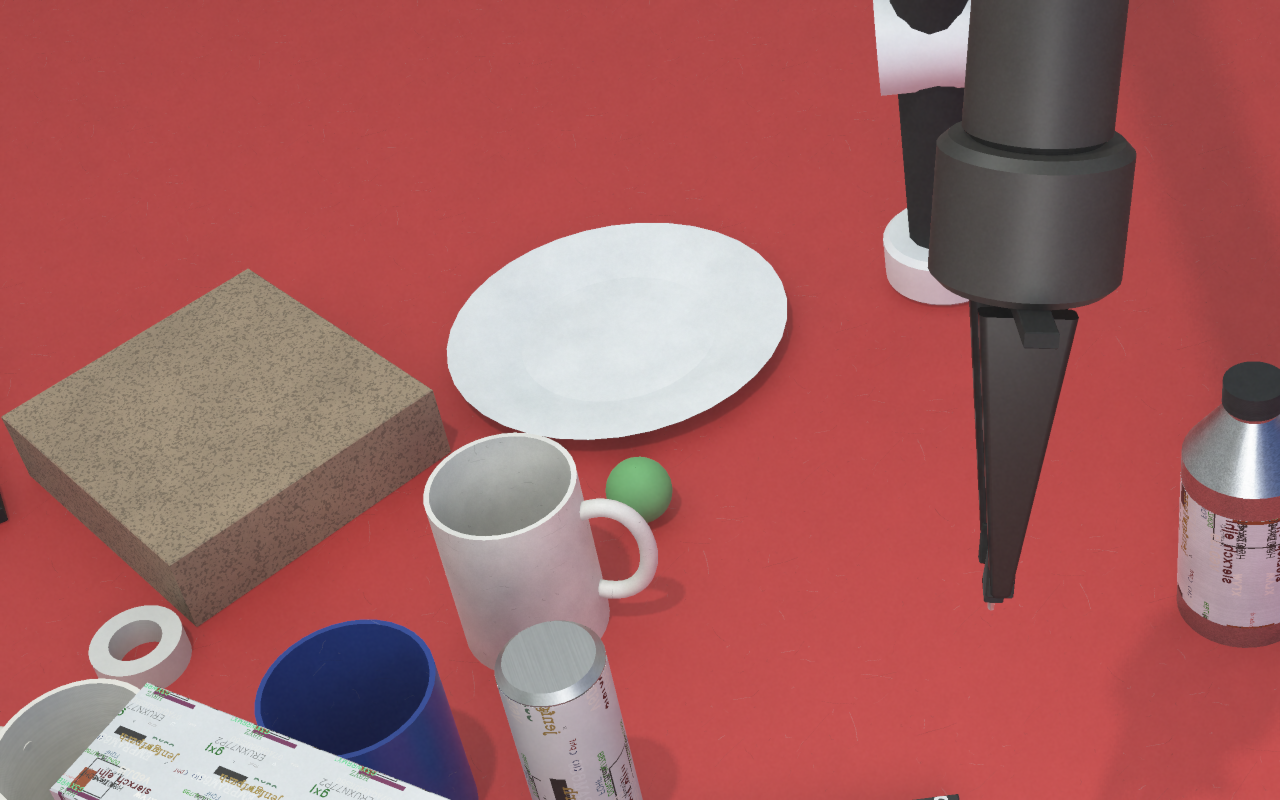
Distance (the ball at x=641, y=486, the mug at x=530, y=557): 13 cm
the ball at x=641, y=486 camera depth: 112 cm
the plate at x=617, y=331 depth: 129 cm
the point at x=39, y=171 z-depth: 158 cm
viewer distance to the point at x=1230, y=517: 95 cm
the mug at x=530, y=557 z distance from camera: 101 cm
the point at x=206, y=345 distance from viewpoint: 126 cm
estimated 3D distance, the plate at x=617, y=331 to the point at x=1023, y=785: 45 cm
